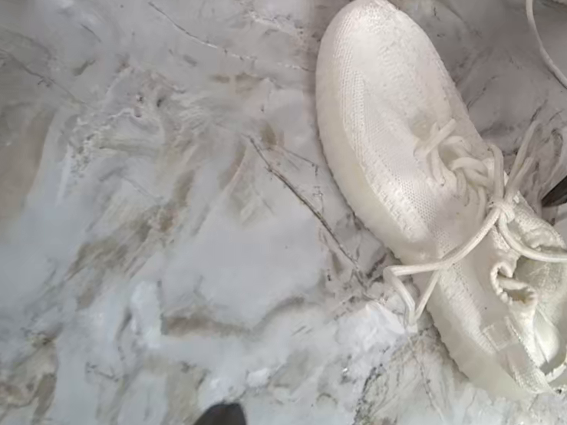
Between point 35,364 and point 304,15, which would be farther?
point 304,15

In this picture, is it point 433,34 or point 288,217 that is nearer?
point 288,217

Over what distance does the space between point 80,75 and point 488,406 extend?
28.6 centimetres

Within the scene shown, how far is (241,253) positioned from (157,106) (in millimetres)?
87

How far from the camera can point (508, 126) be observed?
33.5 cm

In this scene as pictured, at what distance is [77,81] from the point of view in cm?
29.8

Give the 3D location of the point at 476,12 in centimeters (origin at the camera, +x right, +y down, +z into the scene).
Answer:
(13.9, -13.5, 34.3)

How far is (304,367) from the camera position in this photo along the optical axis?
297mm

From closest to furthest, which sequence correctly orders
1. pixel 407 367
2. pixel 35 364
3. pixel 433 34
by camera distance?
pixel 35 364 < pixel 407 367 < pixel 433 34

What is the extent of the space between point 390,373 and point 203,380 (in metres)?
0.10

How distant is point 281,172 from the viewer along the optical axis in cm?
30.9

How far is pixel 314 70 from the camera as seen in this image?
32.0 cm

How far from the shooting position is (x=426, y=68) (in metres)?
0.30

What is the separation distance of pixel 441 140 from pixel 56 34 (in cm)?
20.9

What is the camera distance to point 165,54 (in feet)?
1.01

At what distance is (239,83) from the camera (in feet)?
1.02

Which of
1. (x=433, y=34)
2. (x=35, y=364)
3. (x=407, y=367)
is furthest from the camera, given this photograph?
(x=433, y=34)

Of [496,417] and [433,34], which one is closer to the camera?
[496,417]

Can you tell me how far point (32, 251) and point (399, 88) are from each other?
0.638ft

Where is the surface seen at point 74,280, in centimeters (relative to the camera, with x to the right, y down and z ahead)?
(-9.2, 2.7, 28.7)

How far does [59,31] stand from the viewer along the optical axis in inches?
11.81

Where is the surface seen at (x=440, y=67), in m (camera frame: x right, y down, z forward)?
(0.097, -0.083, 0.303)

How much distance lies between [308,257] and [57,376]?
0.12m
